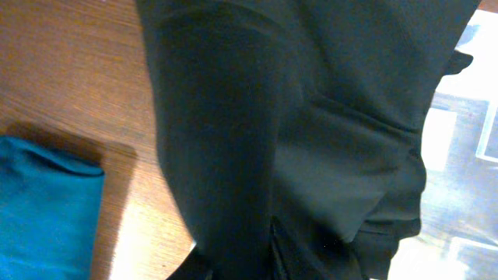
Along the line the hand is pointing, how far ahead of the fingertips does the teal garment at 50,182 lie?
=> Along the gripper's pointing direction, the teal garment at 50,182 lies ahead of the fingertips by 16.0cm.
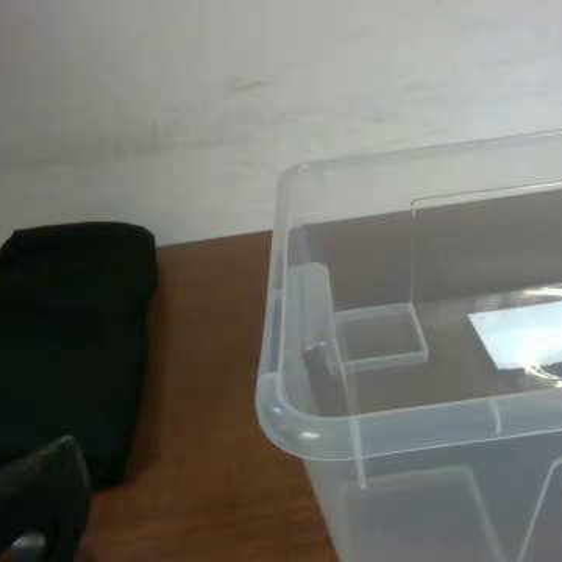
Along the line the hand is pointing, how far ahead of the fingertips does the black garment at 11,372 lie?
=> Along the gripper's pointing direction, the black garment at 11,372 lies ahead of the fingertips by 21.6cm.
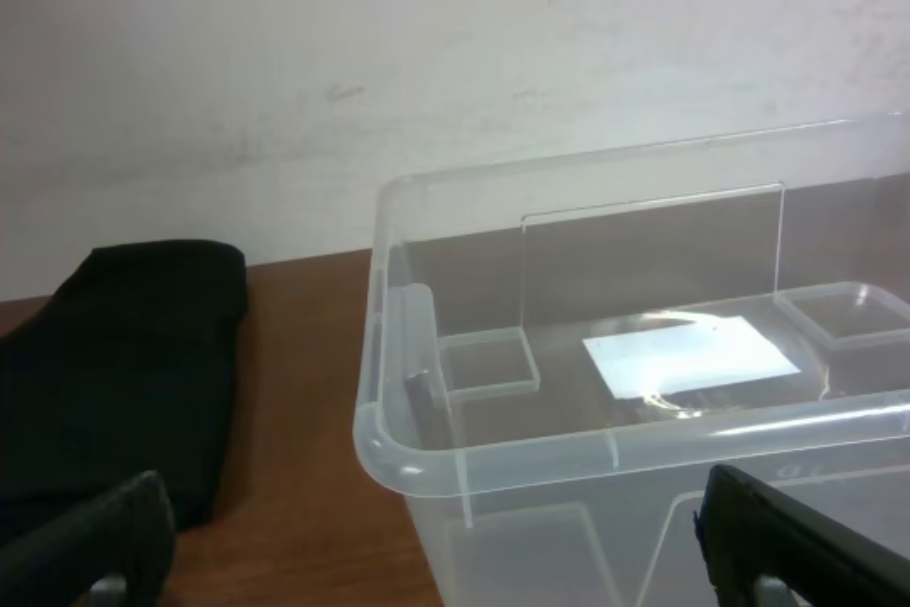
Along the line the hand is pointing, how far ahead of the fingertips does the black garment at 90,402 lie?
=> Along the gripper's pointing direction, the black garment at 90,402 lies ahead of the fingertips by 21.6cm.
